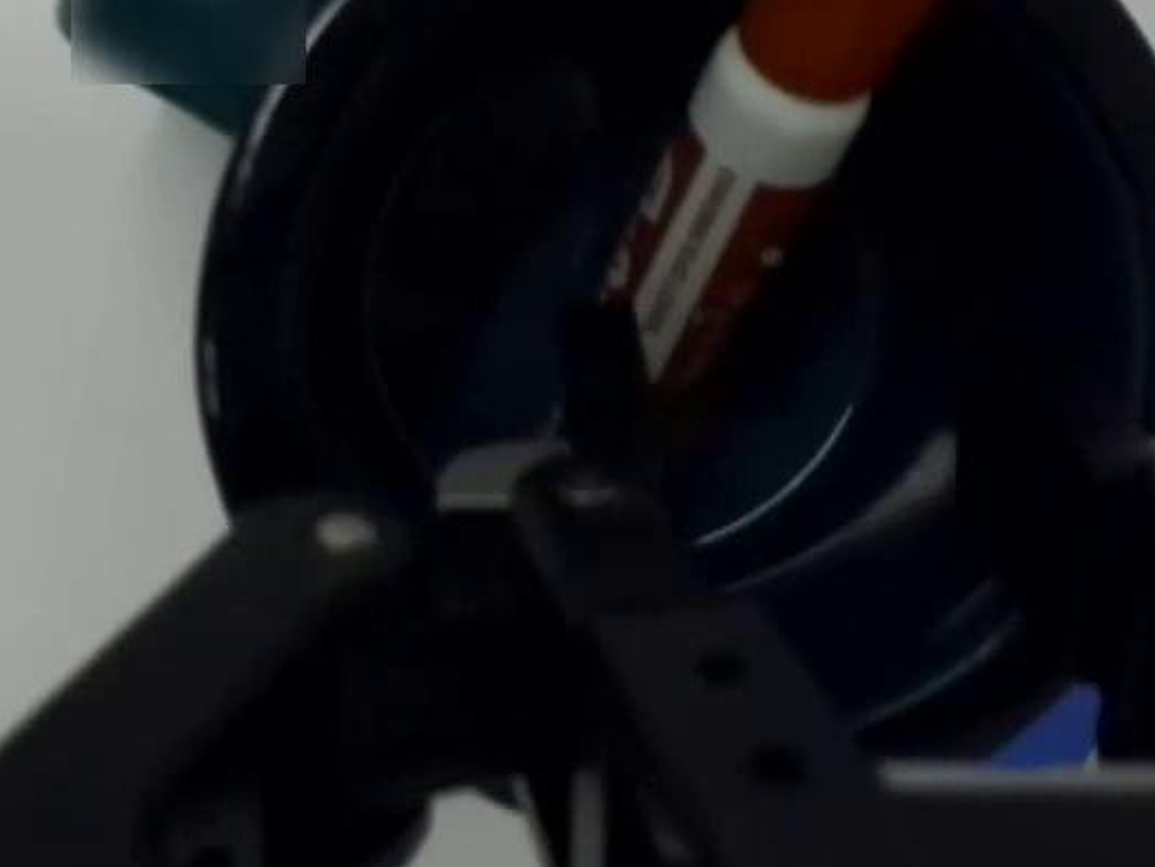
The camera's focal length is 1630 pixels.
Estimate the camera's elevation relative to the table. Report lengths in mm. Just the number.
250
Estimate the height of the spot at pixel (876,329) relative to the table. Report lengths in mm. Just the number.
49
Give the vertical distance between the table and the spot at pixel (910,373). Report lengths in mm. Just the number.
54
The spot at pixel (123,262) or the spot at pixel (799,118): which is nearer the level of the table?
spot at pixel (123,262)
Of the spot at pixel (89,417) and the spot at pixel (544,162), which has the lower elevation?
spot at pixel (89,417)
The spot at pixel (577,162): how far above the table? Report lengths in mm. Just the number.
54
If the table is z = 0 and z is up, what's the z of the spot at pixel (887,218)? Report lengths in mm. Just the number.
57
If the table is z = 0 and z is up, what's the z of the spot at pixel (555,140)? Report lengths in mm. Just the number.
57
